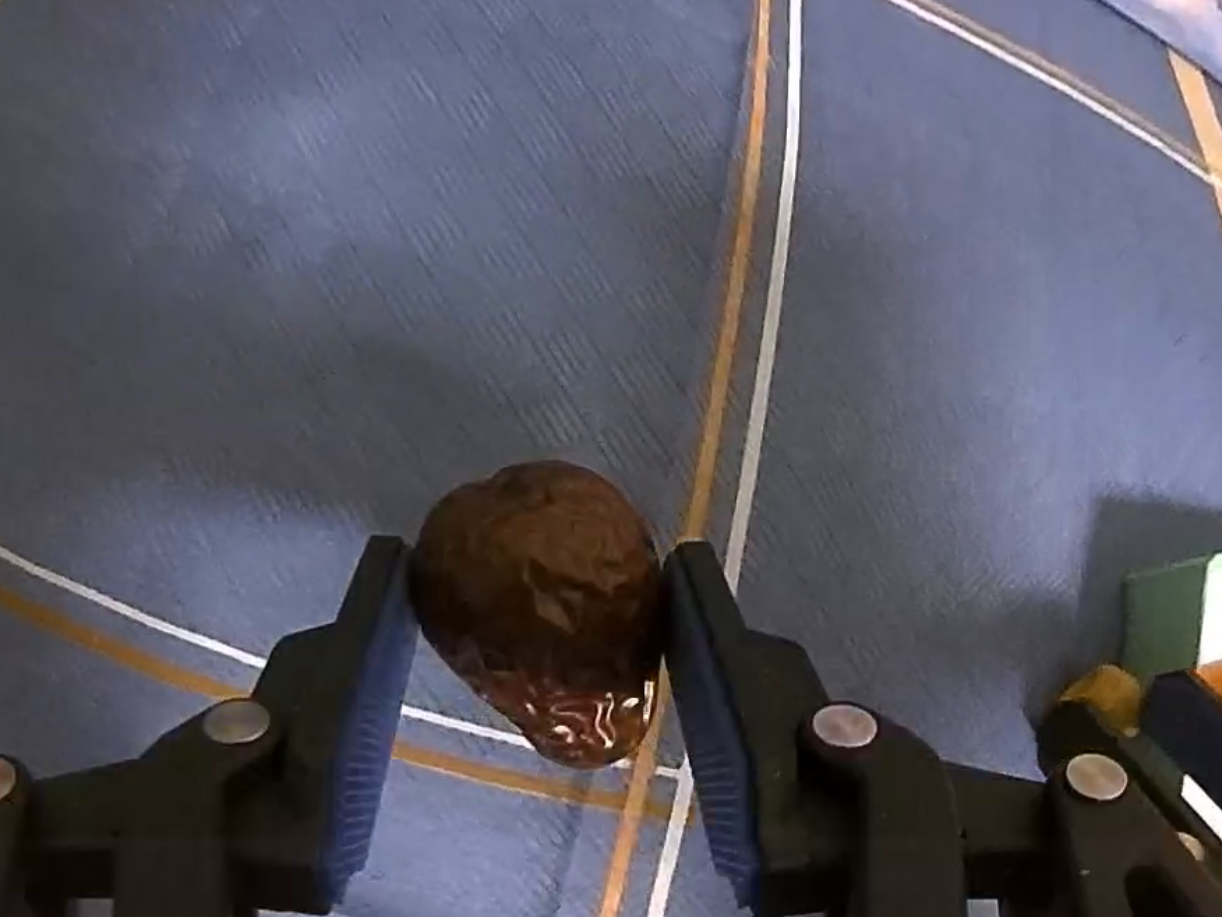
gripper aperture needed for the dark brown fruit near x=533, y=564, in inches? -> 1.6 inches
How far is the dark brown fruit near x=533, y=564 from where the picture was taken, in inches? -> 4.3 inches
